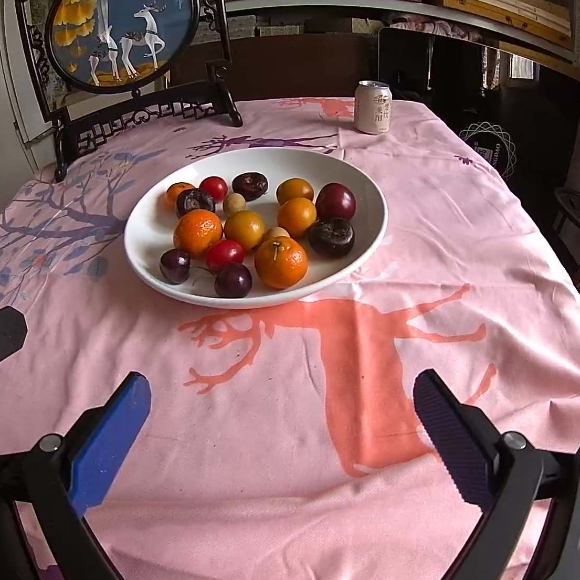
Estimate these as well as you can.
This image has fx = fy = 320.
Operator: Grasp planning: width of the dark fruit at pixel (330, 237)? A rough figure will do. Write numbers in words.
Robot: Four centimetres
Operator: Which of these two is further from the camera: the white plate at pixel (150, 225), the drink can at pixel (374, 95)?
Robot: The drink can
